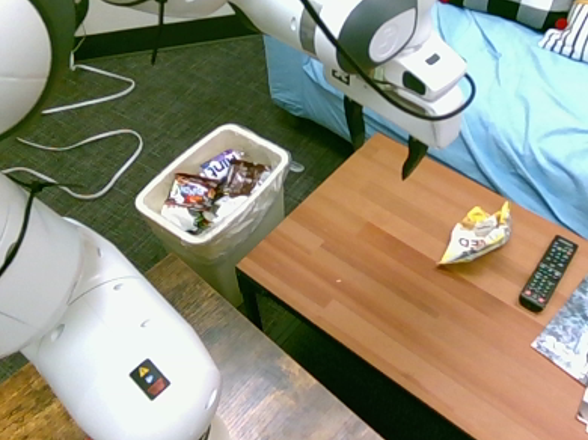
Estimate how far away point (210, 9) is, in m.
0.391
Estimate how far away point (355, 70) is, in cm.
57.6
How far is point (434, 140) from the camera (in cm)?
69.9
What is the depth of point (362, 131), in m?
0.830
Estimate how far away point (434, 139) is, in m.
0.698
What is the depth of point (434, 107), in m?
0.660
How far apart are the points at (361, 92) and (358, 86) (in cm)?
0.9
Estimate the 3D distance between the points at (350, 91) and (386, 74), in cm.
10.9
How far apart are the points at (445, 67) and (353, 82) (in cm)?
14.0
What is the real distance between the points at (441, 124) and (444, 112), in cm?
1.6
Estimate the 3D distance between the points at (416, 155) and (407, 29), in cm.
22.9
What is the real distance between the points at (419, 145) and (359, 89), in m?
0.105
